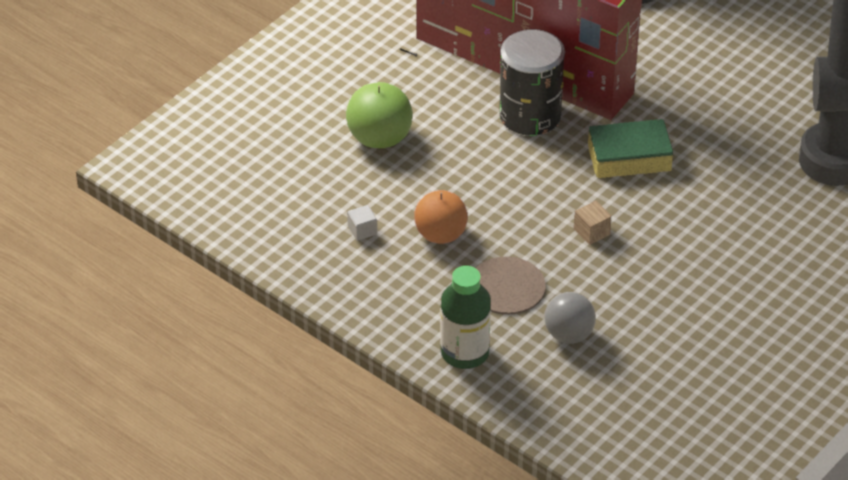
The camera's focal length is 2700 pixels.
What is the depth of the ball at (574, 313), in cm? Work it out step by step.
Real size ~ 5.5 cm
Edges: (552, 336), (587, 300)
Apparent size = sqrt((587 - 552)**2 + (336 - 300)**2) = 50 px
Distance = focal length * real size / apparent size = 2700 * 5.5 / 50 = 297.0 cm
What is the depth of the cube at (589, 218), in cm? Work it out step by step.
Real size ~ 4.2 cm
Edges: (583, 206), (600, 238)
Apparent size = sqrt((600 - 583)**2 + (238 - 206)**2) = 36 px
Distance = focal length * real size / apparent size = 2700 * 4.2 / 36 = 315.0 cm
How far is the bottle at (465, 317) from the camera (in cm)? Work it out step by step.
Real size ~ 5.3 cm
Edges: (441, 316), (490, 318)
Apparent size = sqrt((490 - 441)**2 + (318 - 316)**2) = 49 px
Distance = focal length * real size / apparent size = 2700 * 5.3 / 49 = 292.0 cm
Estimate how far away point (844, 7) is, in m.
3.003
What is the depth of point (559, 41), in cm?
316.1
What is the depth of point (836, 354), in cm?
296.4
